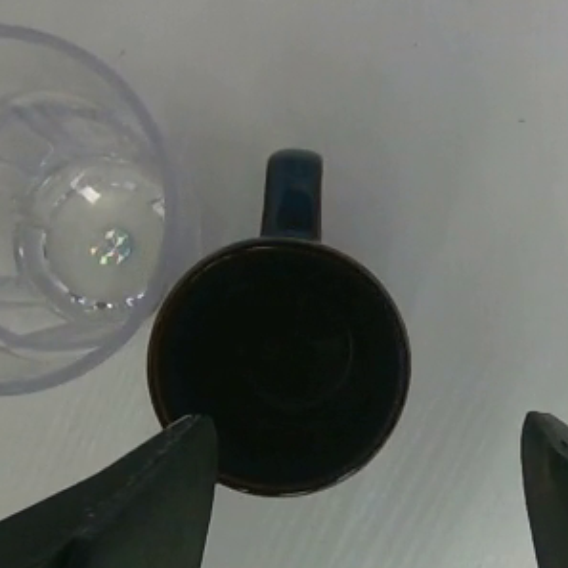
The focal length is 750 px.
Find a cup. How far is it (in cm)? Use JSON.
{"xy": [278, 341], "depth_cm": 25.1}
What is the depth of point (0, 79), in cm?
18.9
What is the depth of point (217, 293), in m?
0.201
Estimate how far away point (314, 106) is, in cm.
25.6
